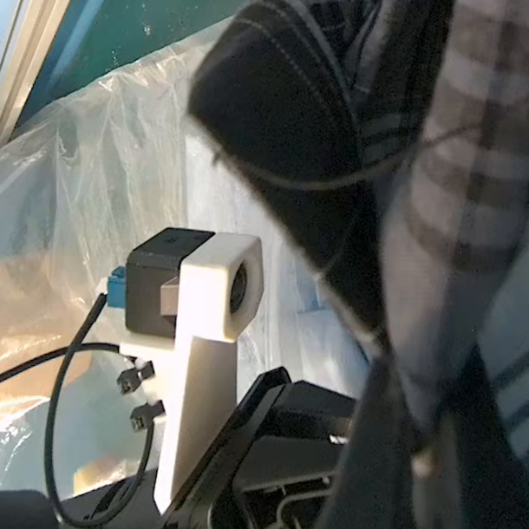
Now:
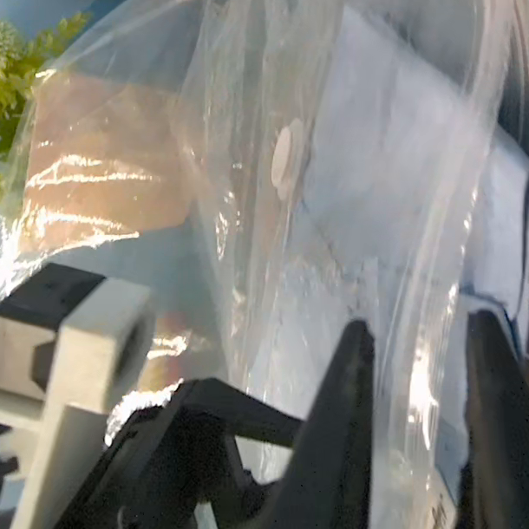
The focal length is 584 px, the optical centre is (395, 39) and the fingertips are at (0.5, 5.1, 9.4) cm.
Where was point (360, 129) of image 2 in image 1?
[222, 217]
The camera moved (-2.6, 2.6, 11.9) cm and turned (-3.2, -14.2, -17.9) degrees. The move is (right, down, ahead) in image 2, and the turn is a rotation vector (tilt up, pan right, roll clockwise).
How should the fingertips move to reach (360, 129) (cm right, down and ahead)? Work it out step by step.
Match in image 1: (222, 217)
Lens distortion: small, but non-square pixels can throw off triangulation
Depth ≈ 33.2 cm
Right of the camera ≈ -2.0 cm
Down from the camera ≈ 4.8 cm
Offset = (right, down, depth) - fingertips = (-2.0, 4.8, 33.2) - (0.5, 5.1, 9.4) = (-2.5, -0.3, 23.8) cm
Is that point where the fingertips would close? no
